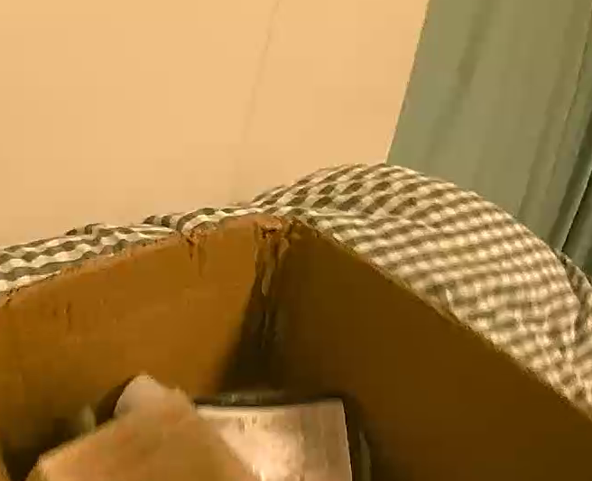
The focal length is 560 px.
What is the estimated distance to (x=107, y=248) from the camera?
1.409 ft

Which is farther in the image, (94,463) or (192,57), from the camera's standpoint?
(192,57)

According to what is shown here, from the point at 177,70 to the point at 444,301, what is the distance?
1.043ft

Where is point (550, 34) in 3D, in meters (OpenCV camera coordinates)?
(0.695, -0.595, 1.337)

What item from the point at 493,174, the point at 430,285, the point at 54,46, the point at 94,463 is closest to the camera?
the point at 94,463

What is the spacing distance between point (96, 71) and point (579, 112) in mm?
1894

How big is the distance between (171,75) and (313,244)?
0.792ft

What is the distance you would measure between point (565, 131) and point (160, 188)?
5.513ft

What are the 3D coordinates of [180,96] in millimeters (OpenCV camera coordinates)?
(-105, -141, 510)

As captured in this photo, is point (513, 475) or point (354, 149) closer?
point (513, 475)

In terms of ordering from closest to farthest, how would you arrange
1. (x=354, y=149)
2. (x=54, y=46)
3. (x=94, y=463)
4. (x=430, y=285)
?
(x=94, y=463) < (x=54, y=46) < (x=430, y=285) < (x=354, y=149)

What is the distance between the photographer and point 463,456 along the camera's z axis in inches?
11.68

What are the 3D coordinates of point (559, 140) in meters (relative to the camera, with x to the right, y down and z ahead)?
(0.854, -0.364, 1.654)

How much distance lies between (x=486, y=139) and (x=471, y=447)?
3.733 feet

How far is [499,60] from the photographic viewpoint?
3.921ft

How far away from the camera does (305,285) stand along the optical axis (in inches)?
14.39

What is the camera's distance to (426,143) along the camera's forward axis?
1125 mm

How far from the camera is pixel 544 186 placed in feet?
5.705

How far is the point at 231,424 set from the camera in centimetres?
32.8

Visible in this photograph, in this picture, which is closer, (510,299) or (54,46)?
(54,46)

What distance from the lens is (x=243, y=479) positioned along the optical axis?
25.0 cm

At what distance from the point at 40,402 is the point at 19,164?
22.3 centimetres

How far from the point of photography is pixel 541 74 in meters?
1.370
